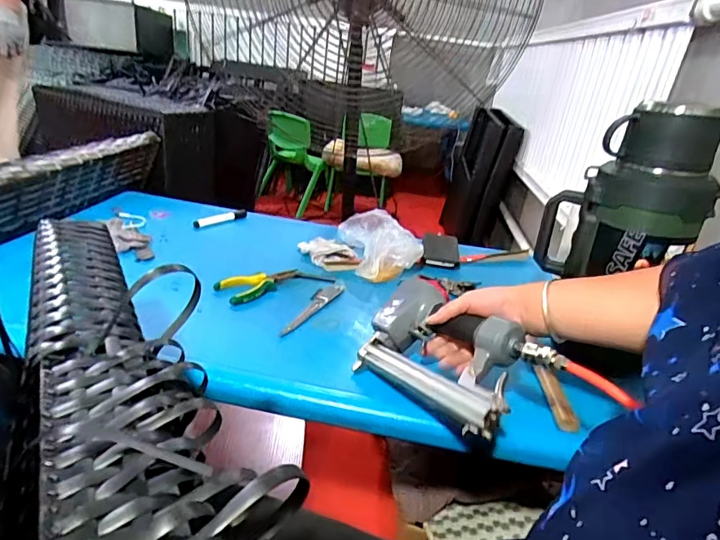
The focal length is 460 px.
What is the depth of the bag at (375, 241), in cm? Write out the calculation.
Opposite edges: (363, 212), (395, 277)
Physical size across the view ~ 14.8 cm
Apparent size = sqrt((395 - 363)**2 + (277 - 212)**2) = 72 px
Depth = focal length * physical size / apparent size = 460 * 14.8 / 72 = 94.6 cm
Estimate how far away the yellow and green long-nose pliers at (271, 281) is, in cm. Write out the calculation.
Opposite edges: (216, 291), (322, 276)
Physical size across the view ~ 19.0 cm
Apparent size = sqrt((322 - 216)**2 + (291 - 276)**2) = 107 px
Depth = focal length * physical size / apparent size = 460 * 19.0 / 107 = 81.7 cm
